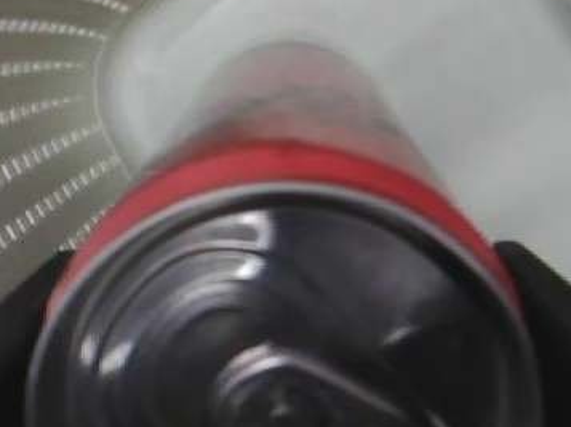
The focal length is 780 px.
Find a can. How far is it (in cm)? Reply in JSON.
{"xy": [282, 370], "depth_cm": 8.0}
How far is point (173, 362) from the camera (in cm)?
8.1
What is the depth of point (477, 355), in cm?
8.6
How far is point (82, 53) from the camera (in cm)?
20.0
